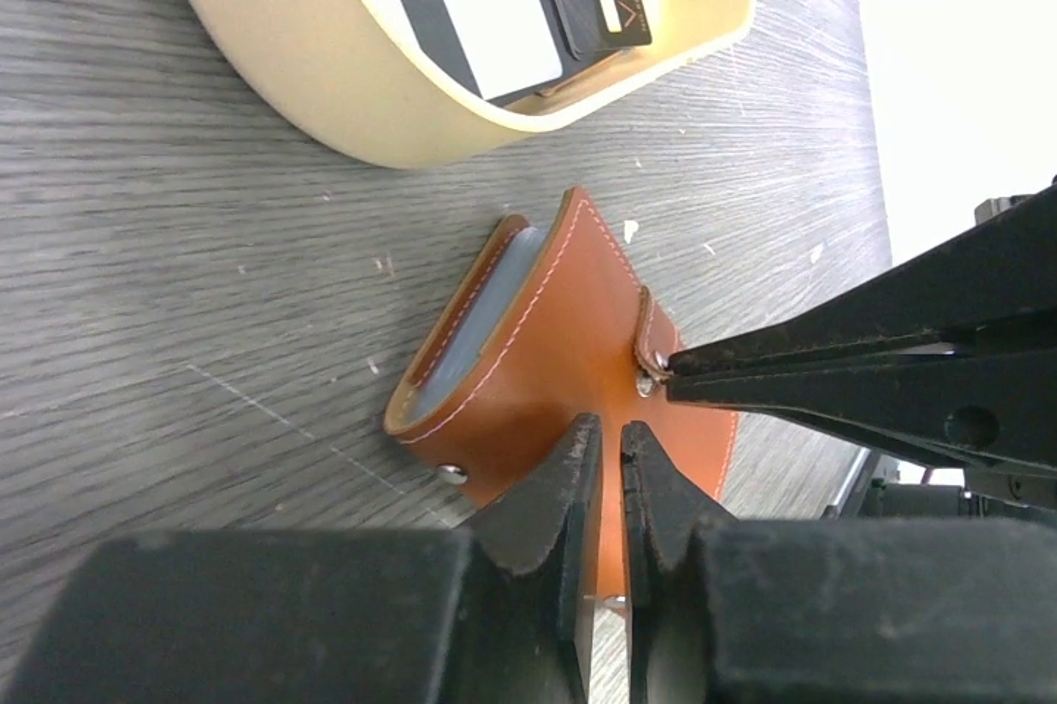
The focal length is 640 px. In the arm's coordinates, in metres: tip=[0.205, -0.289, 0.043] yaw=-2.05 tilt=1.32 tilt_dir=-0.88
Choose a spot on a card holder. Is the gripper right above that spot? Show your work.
Card holder: pixel (543, 359)
Spot straight below the gripper: (608, 432)
Offset right in the picture ≈ -0.020 m
Offset up in the picture ≈ 0.014 m
Picture right, in the arm's axes = (cos(yaw), sin(yaw)) = (cos(-2.05), sin(-2.05)) = (-0.461, -0.887)
Picture up, in the arm's axes = (-sin(yaw), cos(yaw)) = (0.887, -0.461)
Move = offset right × picture right + offset up × picture up = -0.020 × (-0.461, -0.887) + 0.014 × (0.887, -0.461) = (0.022, 0.011) m
New position = tip + move = (0.205, -0.289) + (0.022, 0.011) = (0.227, -0.278) m
Distance to move = √(0.022² + 0.011²) = 0.025 m
Lined up (within 0.02 m)? 0.025 ≥ 0.02, so no
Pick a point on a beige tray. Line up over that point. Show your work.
Beige tray: pixel (327, 55)
Spot straight below the gripper: (608, 432)
Offset right in the picture ≈ -0.079 m
Offset up in the picture ≈ 0.050 m
Picture right, in the arm's axes = (cos(yaw), sin(yaw)) = (cos(-2.05), sin(-2.05)) = (-0.461, -0.887)
Picture up, in the arm's axes = (-sin(yaw), cos(yaw)) = (0.887, -0.461)
Move = offset right × picture right + offset up × picture up = -0.079 × (-0.461, -0.887) + 0.050 × (0.887, -0.461) = (0.081, 0.047) m
New position = tip + move = (0.205, -0.289) + (0.081, 0.047) = (0.286, -0.242) m
Distance to move = √(0.081² + 0.047²) = 0.094 m
Lined up before the move (within 0.02 m)? 0.094 ≥ 0.02, so no
